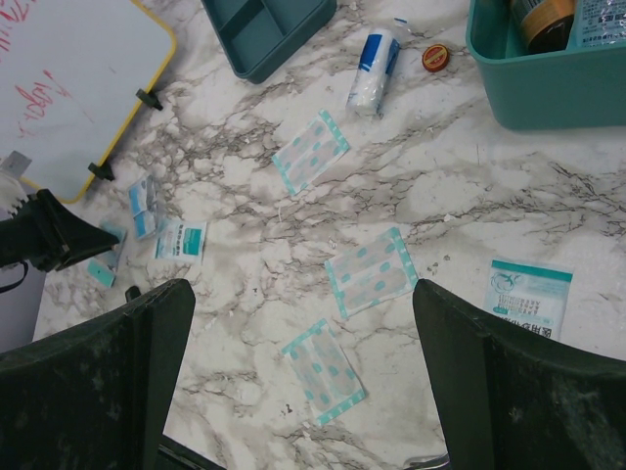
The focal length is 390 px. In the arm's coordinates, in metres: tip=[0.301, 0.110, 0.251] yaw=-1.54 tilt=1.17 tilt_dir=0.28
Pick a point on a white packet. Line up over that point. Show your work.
White packet: at (526, 294)
Where the gripper would land: (444, 308)
Gap right in the image: about 0.067 m
Gap up in the image: about 0.008 m
Image right, in the arm's axes = (cos(yaw), sin(yaw)) = (cos(-1.54), sin(-1.54)) = (0.031, -1.000)
Image up, in the arm's axes = (-sin(yaw), cos(yaw)) = (1.000, 0.031)
Move = gap right * image right + gap up * image up = 0.067 * (0.031, -1.000) + 0.008 * (1.000, 0.031) = (0.010, -0.067) m
New position = tip + move = (0.301, 0.110) + (0.010, -0.067) = (0.311, 0.043) m
Distance to move = sqrt(0.010^2 + (-0.067)^2) = 0.068 m
Lined up before moving (within 0.02 m)? 0.068 >= 0.02, so no
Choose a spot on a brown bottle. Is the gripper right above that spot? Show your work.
Brown bottle: at (544, 22)
Where the gripper would land: (444, 308)
Gap right in the image: about 0.110 m
Gap up in the image: about 0.214 m
Image right, in the arm's axes = (cos(yaw), sin(yaw)) = (cos(-1.54), sin(-1.54)) = (0.031, -1.000)
Image up, in the arm's axes = (-sin(yaw), cos(yaw)) = (1.000, 0.031)
Move = gap right * image right + gap up * image up = 0.110 * (0.031, -1.000) + 0.214 * (1.000, 0.031) = (0.217, -0.103) m
New position = tip + move = (0.301, 0.110) + (0.217, -0.103) = (0.518, 0.007) m
Distance to move = sqrt(0.217^2 + (-0.103)^2) = 0.240 m
Lined up (within 0.02 m)? 0.240 >= 0.02, so no
